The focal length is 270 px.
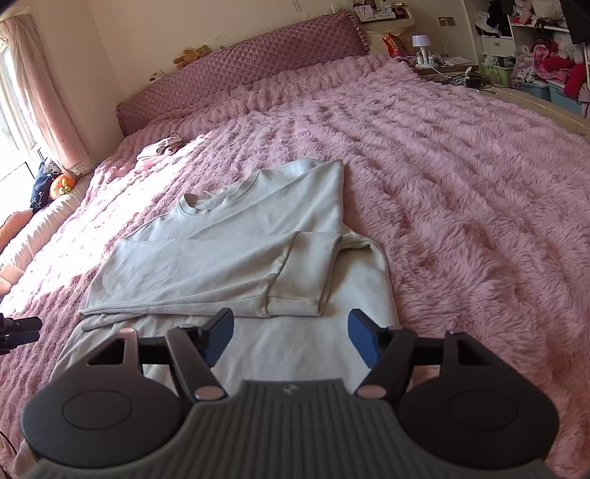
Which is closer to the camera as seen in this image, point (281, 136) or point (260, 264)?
point (260, 264)

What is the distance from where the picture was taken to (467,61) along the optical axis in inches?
41.21

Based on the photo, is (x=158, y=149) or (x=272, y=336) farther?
(x=158, y=149)

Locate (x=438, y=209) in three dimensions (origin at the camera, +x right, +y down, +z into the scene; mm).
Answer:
(174, -46, 295)

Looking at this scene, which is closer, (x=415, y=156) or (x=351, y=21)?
(x=415, y=156)

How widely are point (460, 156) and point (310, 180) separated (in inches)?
10.11

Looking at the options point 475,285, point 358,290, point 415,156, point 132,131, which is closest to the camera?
point 475,285

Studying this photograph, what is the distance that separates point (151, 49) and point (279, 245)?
2543 mm

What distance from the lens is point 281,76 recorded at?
1.593m

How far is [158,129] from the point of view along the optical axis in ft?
5.310

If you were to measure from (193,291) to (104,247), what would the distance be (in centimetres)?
43.5

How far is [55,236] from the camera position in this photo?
0.961m

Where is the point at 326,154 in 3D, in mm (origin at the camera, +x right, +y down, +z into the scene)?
(69, -186, 525)

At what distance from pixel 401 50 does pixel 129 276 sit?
6.489 ft

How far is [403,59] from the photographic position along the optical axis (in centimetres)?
127.4

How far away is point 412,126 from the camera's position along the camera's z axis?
51.8 centimetres

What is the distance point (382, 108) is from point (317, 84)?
0.851m

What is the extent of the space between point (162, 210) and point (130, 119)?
189.5 cm

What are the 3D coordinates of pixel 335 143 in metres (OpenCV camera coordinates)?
(0.091, -0.222, 0.555)

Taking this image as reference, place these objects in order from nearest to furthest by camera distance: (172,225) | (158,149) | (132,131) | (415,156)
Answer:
(415,156)
(172,225)
(158,149)
(132,131)

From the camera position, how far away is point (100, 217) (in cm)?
81.6

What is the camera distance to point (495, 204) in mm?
264

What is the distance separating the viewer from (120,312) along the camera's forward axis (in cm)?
34.0
